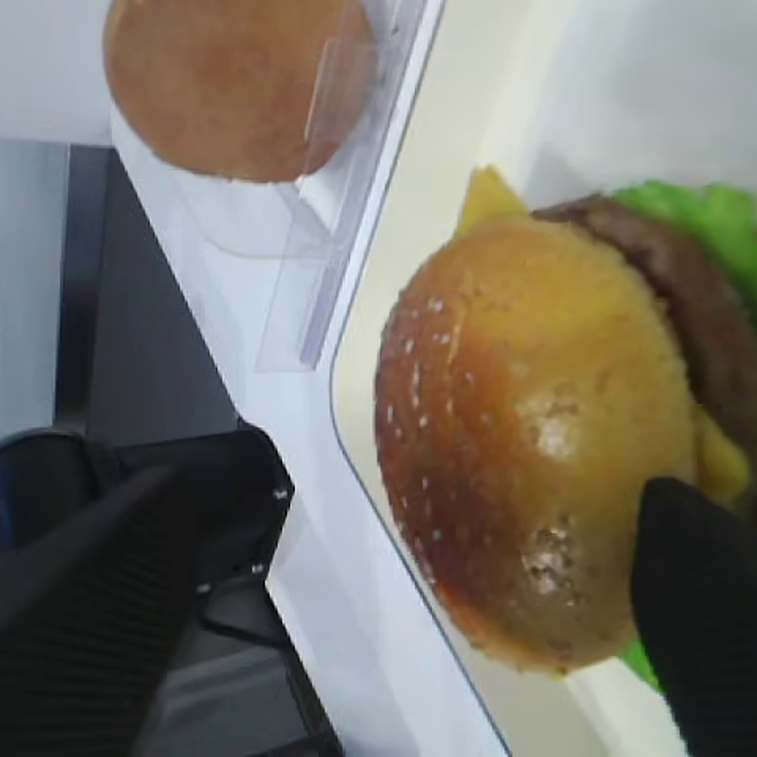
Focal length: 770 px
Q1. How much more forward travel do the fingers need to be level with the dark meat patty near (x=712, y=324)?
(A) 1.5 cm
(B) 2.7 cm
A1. B

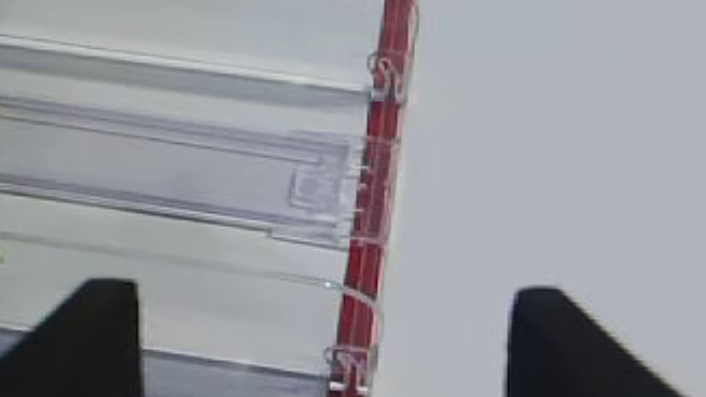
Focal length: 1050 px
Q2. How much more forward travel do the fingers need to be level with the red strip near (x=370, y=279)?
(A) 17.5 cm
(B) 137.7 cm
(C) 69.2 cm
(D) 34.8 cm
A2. A

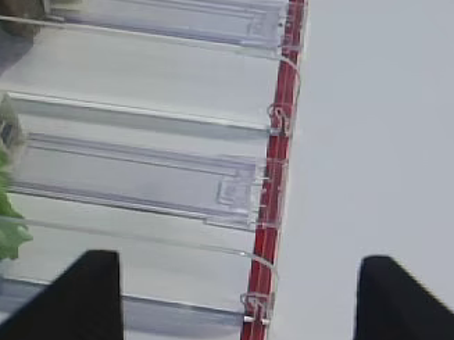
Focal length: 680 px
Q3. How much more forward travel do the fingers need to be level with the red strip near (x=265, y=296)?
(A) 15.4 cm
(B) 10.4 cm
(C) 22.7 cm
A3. A

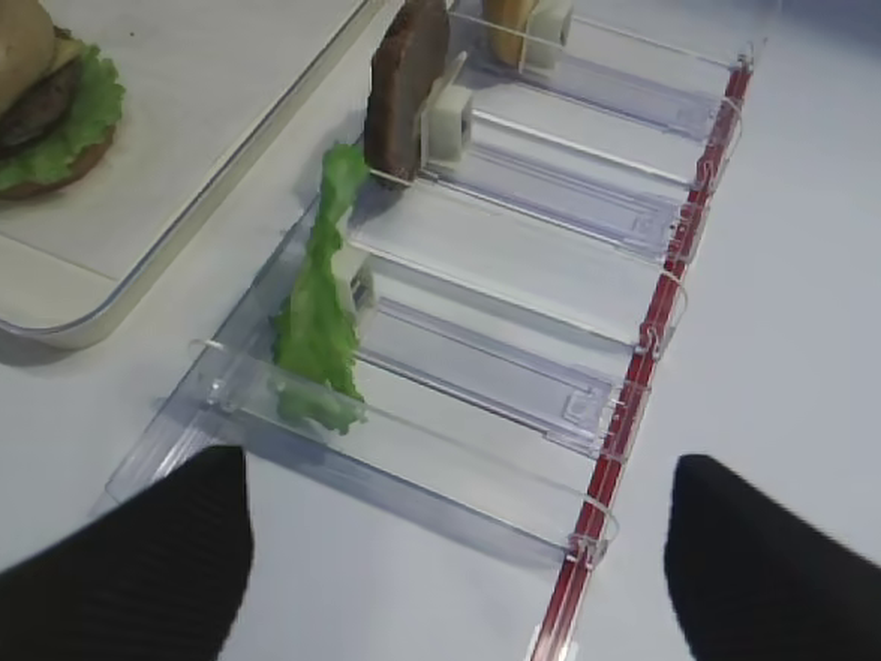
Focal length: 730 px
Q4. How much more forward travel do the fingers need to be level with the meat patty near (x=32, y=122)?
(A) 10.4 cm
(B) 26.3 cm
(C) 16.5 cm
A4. B

